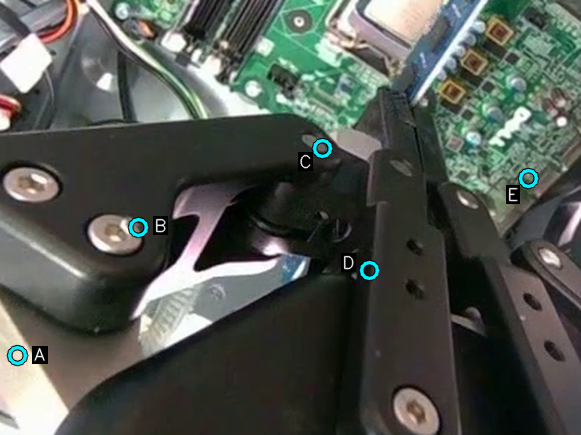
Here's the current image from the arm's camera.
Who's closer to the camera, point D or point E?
Point D.

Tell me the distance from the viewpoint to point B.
Estimated at 3.2 inches.

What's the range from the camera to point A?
Approximately 3.0 inches.

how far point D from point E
It comes to 10.1 inches.

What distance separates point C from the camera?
4.7 inches or so.

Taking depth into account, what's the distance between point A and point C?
Around 2.6 inches, point to point.

